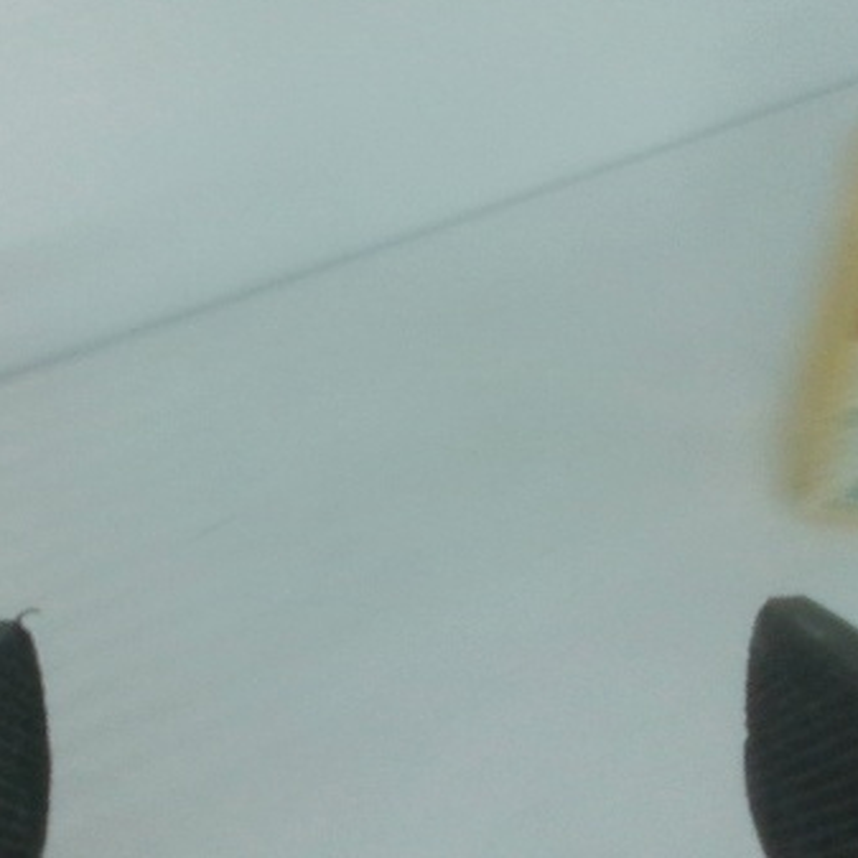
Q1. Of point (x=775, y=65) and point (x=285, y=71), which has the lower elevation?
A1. point (x=775, y=65)

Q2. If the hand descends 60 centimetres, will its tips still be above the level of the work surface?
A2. No

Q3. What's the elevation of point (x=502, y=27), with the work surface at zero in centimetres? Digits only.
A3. 9.0

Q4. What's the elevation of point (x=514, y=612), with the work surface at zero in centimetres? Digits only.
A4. 0.0

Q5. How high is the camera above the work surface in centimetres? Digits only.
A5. 34.9

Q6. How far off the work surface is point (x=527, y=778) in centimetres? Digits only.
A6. 0.0

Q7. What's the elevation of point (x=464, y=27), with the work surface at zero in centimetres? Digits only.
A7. 9.5

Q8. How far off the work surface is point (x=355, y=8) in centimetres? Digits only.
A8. 11.8

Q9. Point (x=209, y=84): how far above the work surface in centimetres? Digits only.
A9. 10.4

